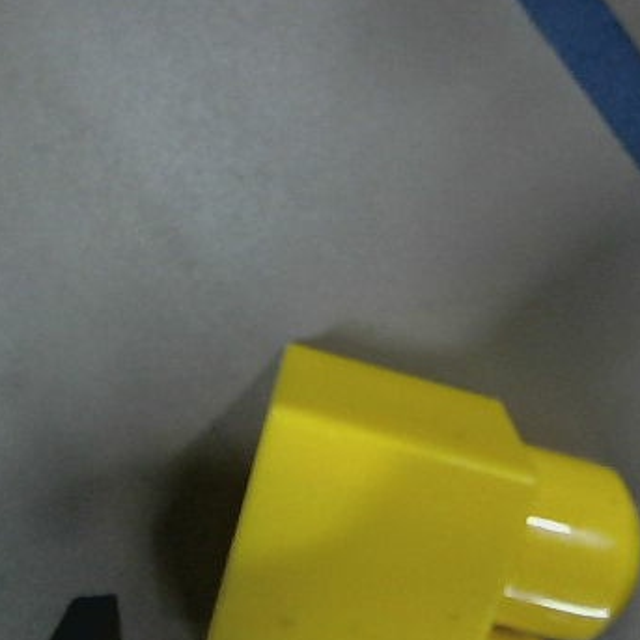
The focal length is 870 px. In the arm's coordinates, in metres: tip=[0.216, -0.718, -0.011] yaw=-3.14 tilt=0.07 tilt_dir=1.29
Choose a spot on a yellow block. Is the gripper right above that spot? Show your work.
Yellow block: pixel (390, 573)
Going straight down, the gripper lands at: (389, 608)
Gap right in the image ≈ -0.001 m
Gap up in the image ≈ 0.028 m
Image right, in the arm's axes = (cos(yaw), sin(yaw)) = (cos(-3.14), sin(-3.14)) = (-1.000, -0.002)
Image up, in the arm's axes = (-sin(yaw), cos(yaw)) = (0.002, -1.000)
Move = gap right × image right + gap up × image up = -0.001 × (-1.000, -0.002) + 0.028 × (0.002, -1.000) = (0.001, -0.028) m
New position = tip + move = (0.216, -0.718) + (0.001, -0.028) = (0.217, -0.746) m
Distance to move = √(0.001² + (-0.028)²) = 0.028 m
Lined up (within 0.02 m)? 0.028 ≥ 0.02, so no
